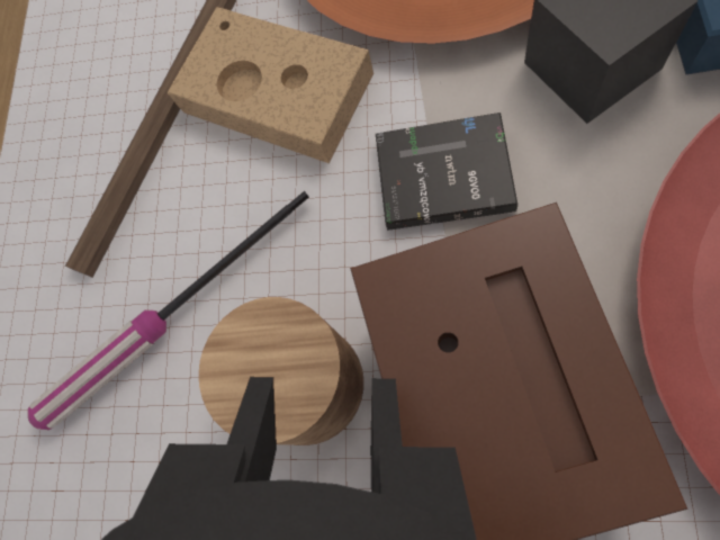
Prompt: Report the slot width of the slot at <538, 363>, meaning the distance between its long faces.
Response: 1.2 cm

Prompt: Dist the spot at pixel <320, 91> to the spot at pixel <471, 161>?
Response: 7.5 cm

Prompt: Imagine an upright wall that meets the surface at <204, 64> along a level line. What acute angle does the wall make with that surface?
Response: 90°

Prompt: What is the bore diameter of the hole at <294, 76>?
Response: 1.3 cm

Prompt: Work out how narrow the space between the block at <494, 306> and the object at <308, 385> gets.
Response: 1.3 cm

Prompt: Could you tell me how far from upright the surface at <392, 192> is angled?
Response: 90°

